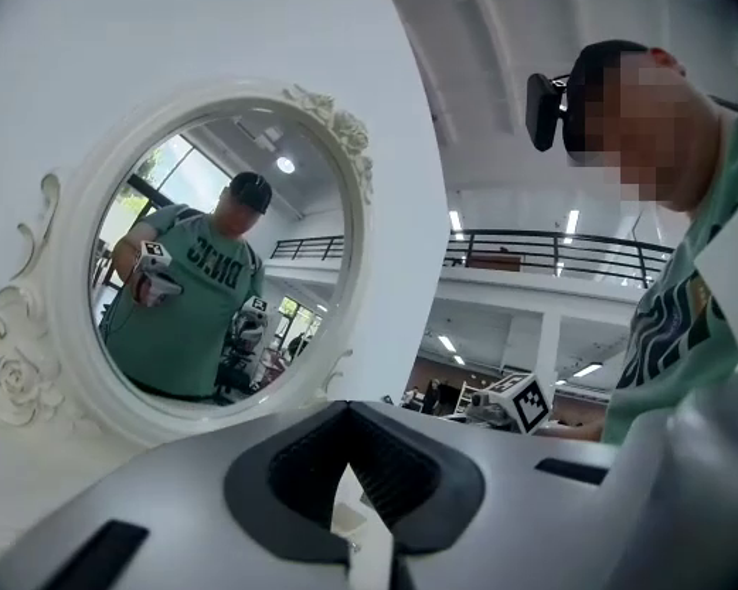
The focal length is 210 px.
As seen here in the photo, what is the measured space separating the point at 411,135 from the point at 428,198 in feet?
0.932

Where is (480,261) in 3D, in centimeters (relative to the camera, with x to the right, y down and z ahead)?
(174.8, -52.9, 313.9)

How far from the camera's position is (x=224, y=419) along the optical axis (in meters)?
0.290

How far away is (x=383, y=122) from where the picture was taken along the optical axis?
1.660ft

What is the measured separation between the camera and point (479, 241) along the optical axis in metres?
3.389

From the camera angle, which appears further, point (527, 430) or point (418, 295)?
point (418, 295)

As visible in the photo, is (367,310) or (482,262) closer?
(367,310)

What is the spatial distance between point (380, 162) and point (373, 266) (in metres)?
0.282

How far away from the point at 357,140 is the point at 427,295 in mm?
775

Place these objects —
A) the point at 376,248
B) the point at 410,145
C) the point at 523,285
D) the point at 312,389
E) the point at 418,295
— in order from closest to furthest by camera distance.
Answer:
the point at 312,389
the point at 376,248
the point at 410,145
the point at 418,295
the point at 523,285

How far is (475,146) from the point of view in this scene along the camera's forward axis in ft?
12.015

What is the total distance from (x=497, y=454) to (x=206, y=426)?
1.307 ft

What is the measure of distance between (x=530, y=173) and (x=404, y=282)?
4812mm

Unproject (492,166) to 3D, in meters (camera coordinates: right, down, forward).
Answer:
(2.585, -2.662, 3.753)

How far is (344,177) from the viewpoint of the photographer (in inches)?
17.55

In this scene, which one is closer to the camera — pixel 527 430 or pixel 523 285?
pixel 527 430

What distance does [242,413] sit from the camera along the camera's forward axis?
31.9 cm

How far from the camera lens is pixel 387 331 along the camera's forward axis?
2.281 ft

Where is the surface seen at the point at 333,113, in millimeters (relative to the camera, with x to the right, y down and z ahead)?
(-65, -362, 347)

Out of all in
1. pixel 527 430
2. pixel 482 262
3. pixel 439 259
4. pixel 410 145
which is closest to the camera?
pixel 527 430

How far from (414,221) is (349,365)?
558 millimetres

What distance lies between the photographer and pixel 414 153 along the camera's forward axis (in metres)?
0.705

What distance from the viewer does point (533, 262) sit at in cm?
288.1
